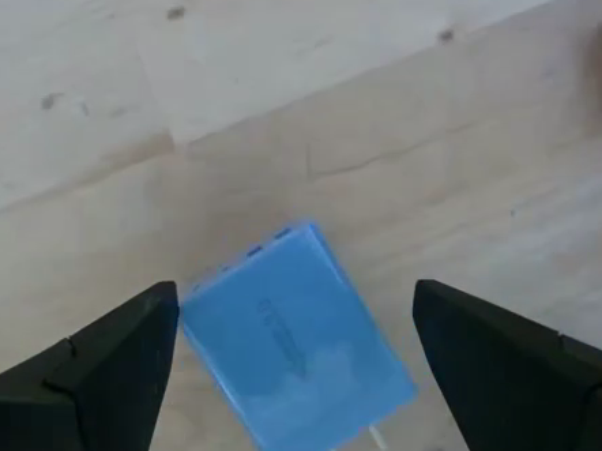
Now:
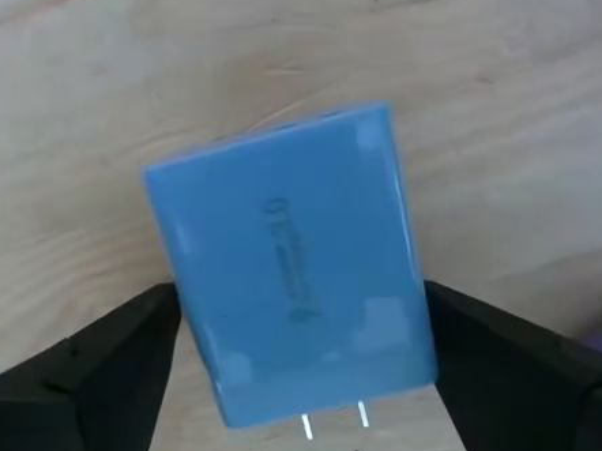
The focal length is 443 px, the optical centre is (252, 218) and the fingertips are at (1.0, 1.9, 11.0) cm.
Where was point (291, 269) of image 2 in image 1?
[286, 344]
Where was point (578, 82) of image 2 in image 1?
[455, 216]
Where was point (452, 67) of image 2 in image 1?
[372, 211]
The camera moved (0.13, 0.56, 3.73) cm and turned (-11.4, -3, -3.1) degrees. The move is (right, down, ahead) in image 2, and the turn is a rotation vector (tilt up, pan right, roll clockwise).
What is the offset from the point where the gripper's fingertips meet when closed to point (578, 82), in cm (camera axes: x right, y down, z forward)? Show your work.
Match in image 1: (455, 216)
Lens distortion: small
With the camera's turn undone = (455, 216) rotated by (11.4, 3, 3.1) degrees = (490, 138)
Parallax in x = 490 − 578 = -88 px
Pixels from centre = 490 − 252 = 238 px
Depth = (focal length × move right − pixels from centre × move ahead) ÷ parallax = (443 × 0.13 − 238 × 3.73) ÷ (-88) = (57.59 − 887.74) ÷ (-88) = -830.15 ÷ (-88) = 9.4 cm
Right of the camera = (x − centre x) × depth ÷ focal length = (578 − 252) × 9.4 ÷ 443 = 6.9 cm
Down from the camera = (y − centre y) × depth ÷ focal length = (82 − 218) × 9.4 ÷ 443 = -2.9 cm
From the fingertips = (right, down, depth) − fingertips = (6.9, -2.9, 9.4) − (1.0, 1.9, 11.0) = (5.9, -4.8, -1.6) cm
Would closing now pinch that exact spot? no
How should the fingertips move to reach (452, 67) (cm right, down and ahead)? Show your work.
Match in image 1: (372, 211)
Lens distortion: small
With the camera's turn undone = (372, 211) rotated by (11.4, 3, 3.1) degrees = (403, 128)
Parallax in y = 128 − 67 = 61 px
Pixels from centre = 128 − 218 = -90 px
Depth = (focal length × move down − pixels from centre × move ahead) ÷ parallax = (443 × 0.56 − (-90) × 3.73) ÷ 61 = (248.08 − (-335.7)) ÷ 61 = 583.78 ÷ 61 = 9.6 cm
Right of the camera = (x − centre x) × depth ÷ focal length = (452 − 252) × 9.6 ÷ 443 = 4.3 cm
Down from the camera = (y − centre y) × depth ÷ focal length = (67 − 218) × 9.6 ÷ 443 = -3.3 cm
From the fingertips = (right, down, depth) − fingertips = (4.3, -3.3, 9.6) − (1.0, 1.9, 11.0) = (3.3, -5.2, -1.4) cm
Would closing now pinch that exact spot? no
